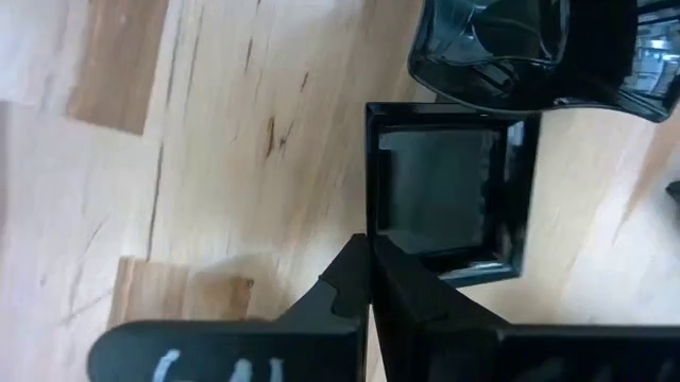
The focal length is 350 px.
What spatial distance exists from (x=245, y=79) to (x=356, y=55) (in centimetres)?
3.5

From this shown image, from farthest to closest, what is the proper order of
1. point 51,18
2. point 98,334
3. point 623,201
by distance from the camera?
point 623,201
point 98,334
point 51,18

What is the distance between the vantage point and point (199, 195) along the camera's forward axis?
108mm

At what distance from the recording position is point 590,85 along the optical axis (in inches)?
3.99

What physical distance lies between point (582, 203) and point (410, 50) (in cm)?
9.9

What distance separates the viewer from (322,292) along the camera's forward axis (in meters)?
0.07

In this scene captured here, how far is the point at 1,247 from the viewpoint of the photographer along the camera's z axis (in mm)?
99

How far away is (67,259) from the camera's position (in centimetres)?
10.4

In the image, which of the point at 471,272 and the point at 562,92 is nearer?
the point at 562,92

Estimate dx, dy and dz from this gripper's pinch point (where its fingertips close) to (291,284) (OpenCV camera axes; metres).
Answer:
(-0.028, 0.013, 0.013)

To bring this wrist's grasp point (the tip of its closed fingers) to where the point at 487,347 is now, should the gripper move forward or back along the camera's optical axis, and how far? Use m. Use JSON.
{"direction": "back", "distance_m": 0.069}

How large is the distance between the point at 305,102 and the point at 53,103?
0.07m

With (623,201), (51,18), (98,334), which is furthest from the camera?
(623,201)

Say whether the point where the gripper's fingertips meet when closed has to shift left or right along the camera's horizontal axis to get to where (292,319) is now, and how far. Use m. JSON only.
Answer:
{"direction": "left", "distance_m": 0.018}

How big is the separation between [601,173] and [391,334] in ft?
0.40

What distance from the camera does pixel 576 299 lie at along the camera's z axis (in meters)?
0.15

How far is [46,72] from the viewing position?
9.2cm

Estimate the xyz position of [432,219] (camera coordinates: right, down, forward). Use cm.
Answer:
(3.3, 0.9, 12.5)

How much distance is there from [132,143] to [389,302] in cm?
8.6

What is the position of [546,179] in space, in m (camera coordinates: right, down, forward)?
(0.081, -0.006, 0.136)

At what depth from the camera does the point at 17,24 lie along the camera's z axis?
0.09 m

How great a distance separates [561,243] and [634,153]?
4.8cm

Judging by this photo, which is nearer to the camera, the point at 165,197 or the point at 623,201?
the point at 165,197

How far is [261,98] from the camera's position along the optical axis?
10.6cm

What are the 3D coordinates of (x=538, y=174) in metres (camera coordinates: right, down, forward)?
(0.077, -0.008, 0.134)

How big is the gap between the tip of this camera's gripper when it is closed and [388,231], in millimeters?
15
